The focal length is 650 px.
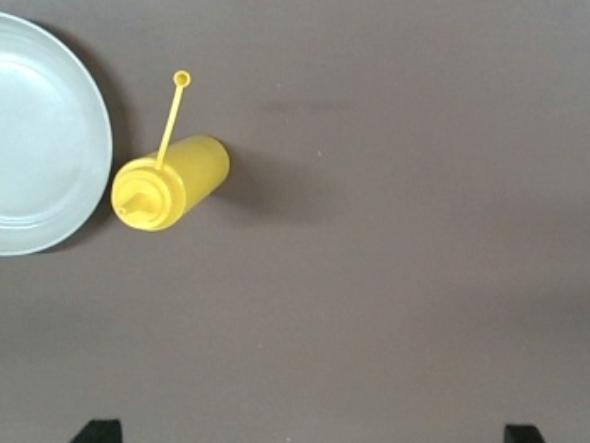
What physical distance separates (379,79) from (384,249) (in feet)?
0.47

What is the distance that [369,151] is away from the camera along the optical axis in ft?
1.76

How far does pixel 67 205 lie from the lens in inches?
22.29

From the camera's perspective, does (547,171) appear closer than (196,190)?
No

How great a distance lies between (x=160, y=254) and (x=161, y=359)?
10.0cm

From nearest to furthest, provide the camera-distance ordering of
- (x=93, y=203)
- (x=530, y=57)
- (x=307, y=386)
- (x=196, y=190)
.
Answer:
(x=196, y=190), (x=530, y=57), (x=93, y=203), (x=307, y=386)

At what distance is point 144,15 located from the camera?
53.2 cm

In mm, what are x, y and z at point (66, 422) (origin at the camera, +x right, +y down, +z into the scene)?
(-211, 186, 631)

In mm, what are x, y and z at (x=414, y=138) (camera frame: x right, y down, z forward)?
(100, -69, 531)

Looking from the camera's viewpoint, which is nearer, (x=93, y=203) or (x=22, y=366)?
(x=93, y=203)

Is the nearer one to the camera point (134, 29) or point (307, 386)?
point (134, 29)

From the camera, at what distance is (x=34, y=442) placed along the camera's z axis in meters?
0.64

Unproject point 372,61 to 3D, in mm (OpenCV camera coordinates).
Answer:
(63, -130, 520)

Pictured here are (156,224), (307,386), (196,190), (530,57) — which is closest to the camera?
(156,224)

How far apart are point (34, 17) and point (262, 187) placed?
229 mm

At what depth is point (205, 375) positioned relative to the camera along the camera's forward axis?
1.983 feet

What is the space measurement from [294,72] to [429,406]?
322mm

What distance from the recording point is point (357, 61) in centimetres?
52.1

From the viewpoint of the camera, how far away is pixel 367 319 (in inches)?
22.63

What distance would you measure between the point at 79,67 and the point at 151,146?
0.08m

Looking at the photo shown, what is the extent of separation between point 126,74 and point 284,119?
0.13 metres

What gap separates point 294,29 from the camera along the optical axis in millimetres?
521

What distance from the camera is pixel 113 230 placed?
0.58m
